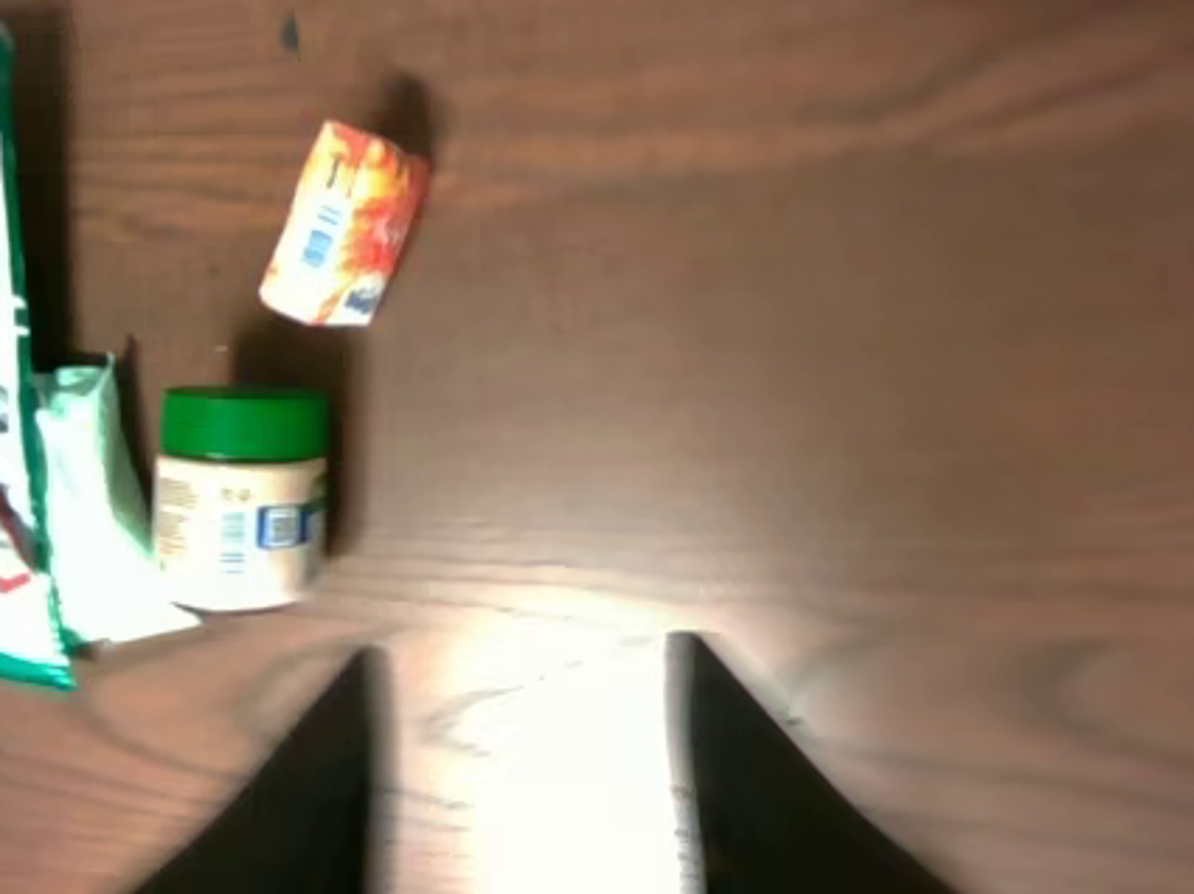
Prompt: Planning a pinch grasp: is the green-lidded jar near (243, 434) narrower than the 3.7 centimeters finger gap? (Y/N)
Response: N.

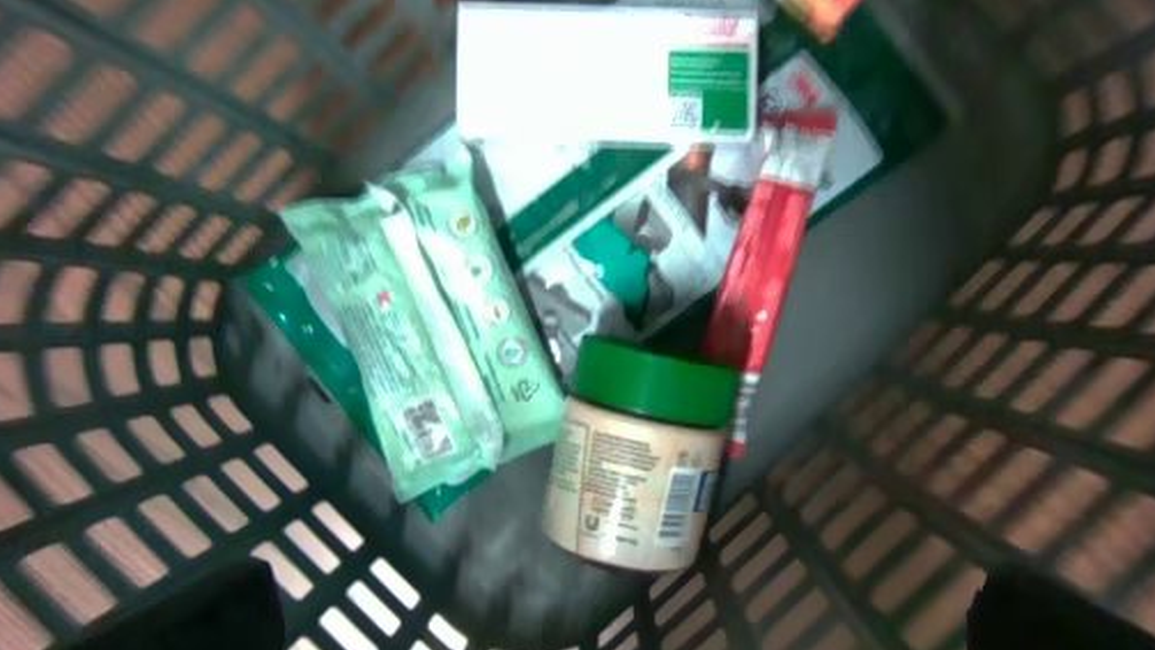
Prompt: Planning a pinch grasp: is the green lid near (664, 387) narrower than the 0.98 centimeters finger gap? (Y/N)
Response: N.

